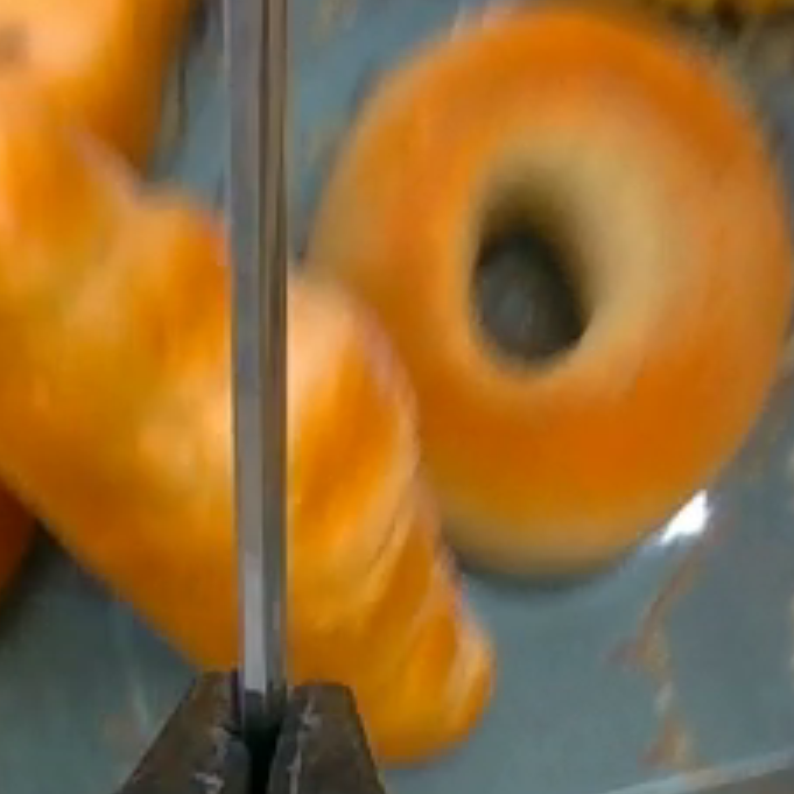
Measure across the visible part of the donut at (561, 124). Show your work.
True size: about 8.8 cm
Edge pixels: (448, 32), (688, 494)
Apparent size = sqrt((688 - 448)^2 + (494 - 32)^2) = 521 px
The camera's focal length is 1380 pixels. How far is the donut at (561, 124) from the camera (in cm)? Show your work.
Depth = focal length * true size / apparent size = 1380 * 8.8 / 521 = 23.3 cm
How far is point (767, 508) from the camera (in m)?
0.255
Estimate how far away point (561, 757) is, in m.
0.248
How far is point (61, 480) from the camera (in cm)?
17.2
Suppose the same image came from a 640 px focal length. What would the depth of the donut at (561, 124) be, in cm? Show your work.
Depth = focal length * true size / apparent size = 640 * 8.8 / 521 = 10.8 cm
